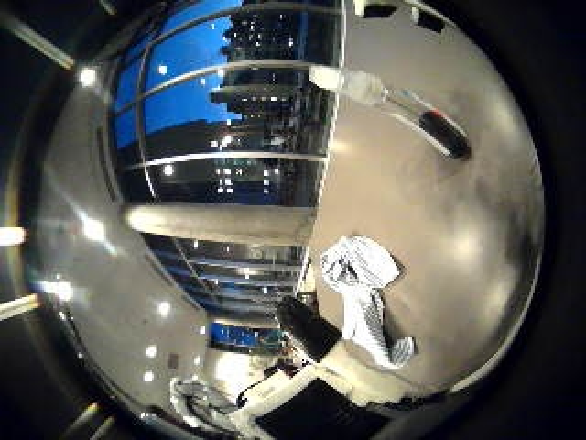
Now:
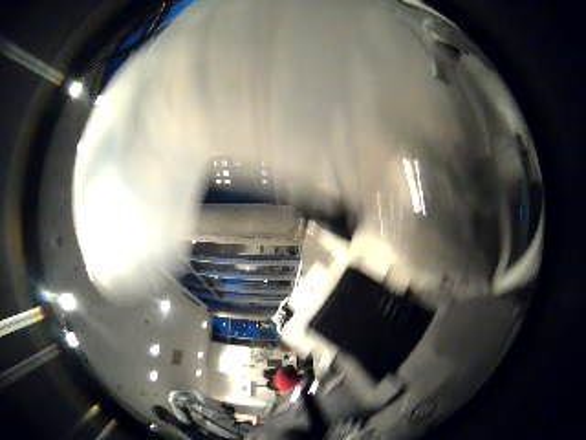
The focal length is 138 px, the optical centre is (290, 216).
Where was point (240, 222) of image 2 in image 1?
[247, 221]
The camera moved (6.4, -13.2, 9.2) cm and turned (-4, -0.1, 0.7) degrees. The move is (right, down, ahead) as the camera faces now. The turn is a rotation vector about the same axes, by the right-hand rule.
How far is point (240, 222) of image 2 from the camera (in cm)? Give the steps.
In image 1: (247, 221)
Lens distortion: small
With the camera's turn undone = (247, 221) rotated by (4, 0.1, -0.7) degrees = (247, 212)
Shift in y = 212 − 222 = -10 px
Pixels from centre = 212 − 216 = -4 px
Depth = (focal length × move down − pixels from centre × move ahead) ÷ shift = (138 × (-13.2) − (-4) × 9.2) ÷ (-10) = (-1821.6 − (-36.8)) ÷ (-10) = -1784.8 ÷ (-10) = 178.5 cm
